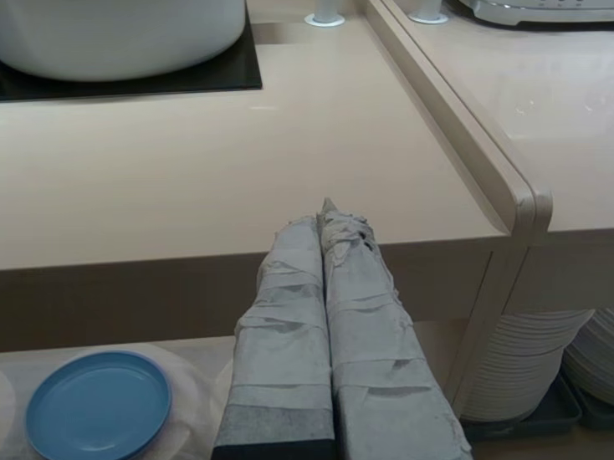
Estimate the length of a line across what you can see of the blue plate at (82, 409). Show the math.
Physical size ~ 19.1 cm
Endpoints: (28, 409), (169, 409)
Size in pixels = 169 - 28 = 141 px
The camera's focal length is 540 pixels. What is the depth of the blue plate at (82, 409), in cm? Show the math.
Distance from the camera = focal length * physical size / size in pixels = 540 * 19.1 / 141 = 73.1 cm
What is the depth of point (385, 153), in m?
0.477
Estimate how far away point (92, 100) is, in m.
0.557
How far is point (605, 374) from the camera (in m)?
0.788
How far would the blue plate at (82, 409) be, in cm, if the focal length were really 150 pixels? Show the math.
Distance from the camera = focal length * physical size / size in pixels = 150 * 19.1 / 141 = 20.3 cm
